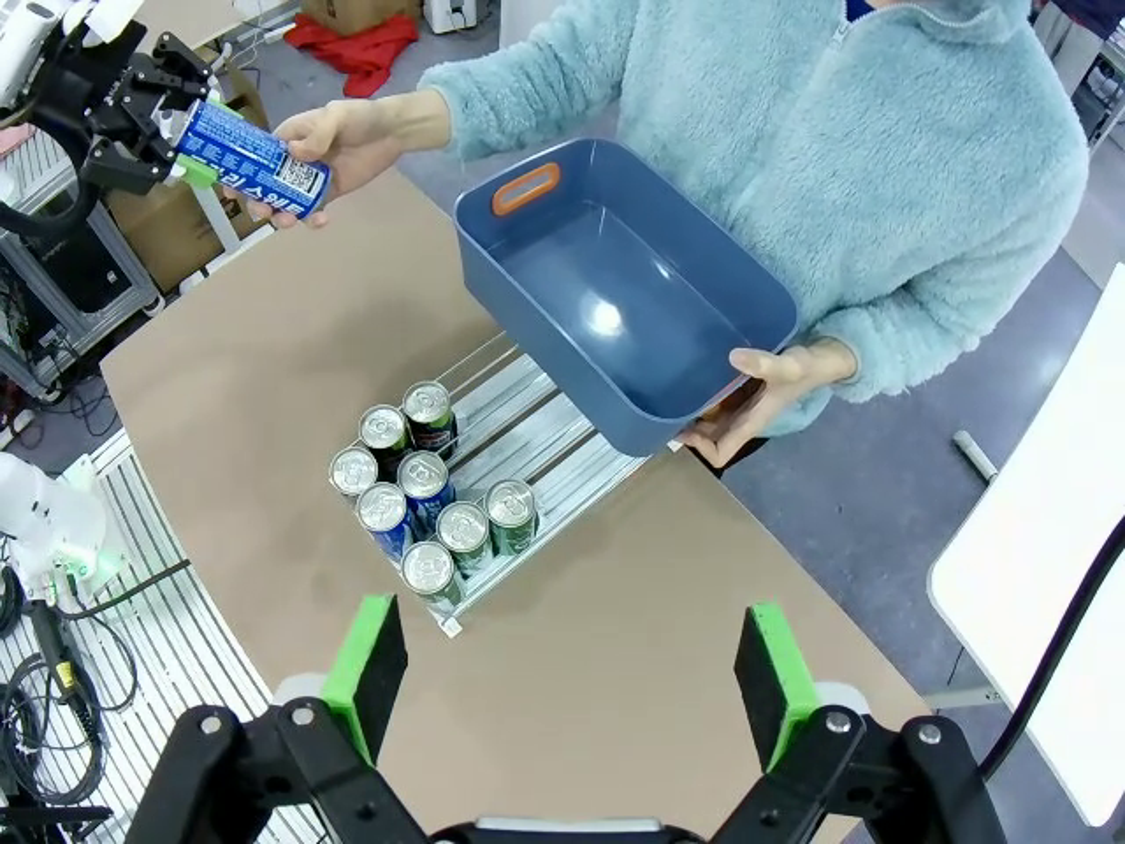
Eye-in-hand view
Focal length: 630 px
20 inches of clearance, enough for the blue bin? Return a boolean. true
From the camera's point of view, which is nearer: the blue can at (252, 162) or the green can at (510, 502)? the blue can
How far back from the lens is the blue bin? around 25.1 inches
